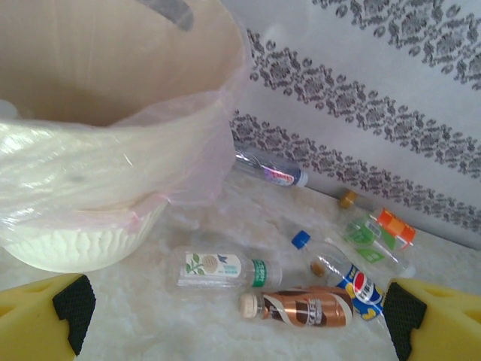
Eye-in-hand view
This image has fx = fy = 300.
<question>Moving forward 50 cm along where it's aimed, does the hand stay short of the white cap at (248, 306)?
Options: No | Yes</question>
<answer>No</answer>
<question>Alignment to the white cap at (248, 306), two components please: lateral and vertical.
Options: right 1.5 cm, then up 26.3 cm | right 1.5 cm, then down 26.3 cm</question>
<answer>right 1.5 cm, then down 26.3 cm</answer>
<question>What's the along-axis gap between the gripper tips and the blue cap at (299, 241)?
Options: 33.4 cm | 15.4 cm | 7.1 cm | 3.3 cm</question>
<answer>33.4 cm</answer>
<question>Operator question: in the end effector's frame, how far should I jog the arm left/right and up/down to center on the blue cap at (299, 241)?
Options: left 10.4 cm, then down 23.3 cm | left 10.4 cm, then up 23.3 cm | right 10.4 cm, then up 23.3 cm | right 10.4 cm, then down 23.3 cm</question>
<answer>right 10.4 cm, then down 23.3 cm</answer>
